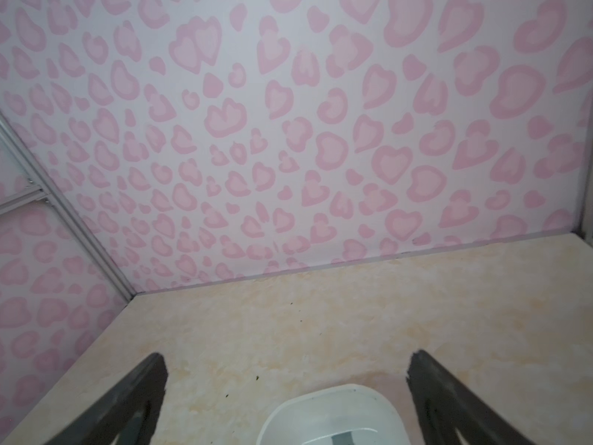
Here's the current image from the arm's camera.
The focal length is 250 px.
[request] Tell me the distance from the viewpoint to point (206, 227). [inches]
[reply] About 26.0 inches
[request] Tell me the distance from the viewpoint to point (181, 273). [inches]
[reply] About 30.1 inches
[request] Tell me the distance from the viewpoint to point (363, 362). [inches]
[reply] About 15.3 inches
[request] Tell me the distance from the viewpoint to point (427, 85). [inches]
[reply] About 16.8 inches
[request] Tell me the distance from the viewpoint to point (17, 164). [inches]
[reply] About 25.4 inches
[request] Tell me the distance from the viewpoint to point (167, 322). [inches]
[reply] About 25.1 inches
